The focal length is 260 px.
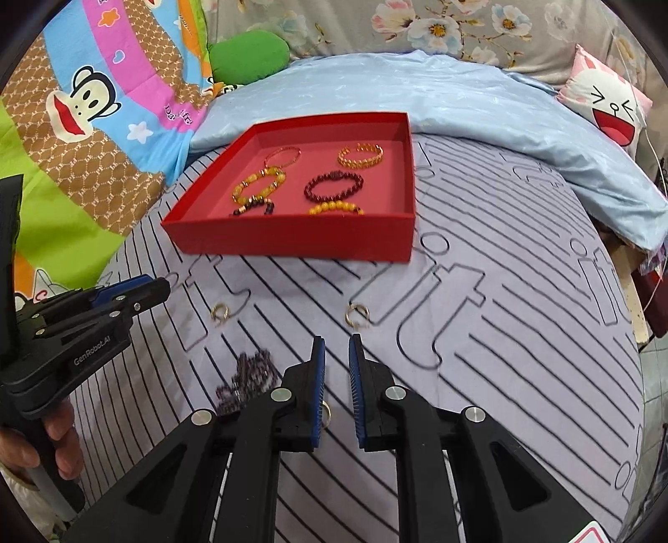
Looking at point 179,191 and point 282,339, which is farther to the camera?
point 179,191

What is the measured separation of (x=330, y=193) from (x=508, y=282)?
0.660ft

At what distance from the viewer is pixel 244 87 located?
2.265 ft

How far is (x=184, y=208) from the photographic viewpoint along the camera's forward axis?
0.246 metres

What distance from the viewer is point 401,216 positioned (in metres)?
0.164

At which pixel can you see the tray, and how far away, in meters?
(292, 244), 0.210 meters

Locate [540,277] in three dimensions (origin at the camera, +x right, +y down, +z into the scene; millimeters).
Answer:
(179, -3, 175)

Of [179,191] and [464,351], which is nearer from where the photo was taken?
[464,351]

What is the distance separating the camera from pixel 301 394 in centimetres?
8.3

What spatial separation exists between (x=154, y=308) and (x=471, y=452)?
0.278 metres

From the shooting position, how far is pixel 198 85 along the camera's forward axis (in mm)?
523

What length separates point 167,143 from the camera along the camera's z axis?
1.342 ft

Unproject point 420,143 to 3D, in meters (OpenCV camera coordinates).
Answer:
(0.124, -0.201, 0.323)

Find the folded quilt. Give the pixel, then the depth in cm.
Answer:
(439, 96), 38.6 cm

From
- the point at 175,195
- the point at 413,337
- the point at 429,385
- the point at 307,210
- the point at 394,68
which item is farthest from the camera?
the point at 394,68

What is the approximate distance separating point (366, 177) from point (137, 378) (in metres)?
0.323

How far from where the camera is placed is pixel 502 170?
27.1cm

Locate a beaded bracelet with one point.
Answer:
(246, 378)

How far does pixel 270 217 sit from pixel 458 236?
162mm

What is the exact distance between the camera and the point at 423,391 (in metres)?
0.147

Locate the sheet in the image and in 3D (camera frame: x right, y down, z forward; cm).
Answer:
(501, 293), at (13.2, 0.9, 17.5)
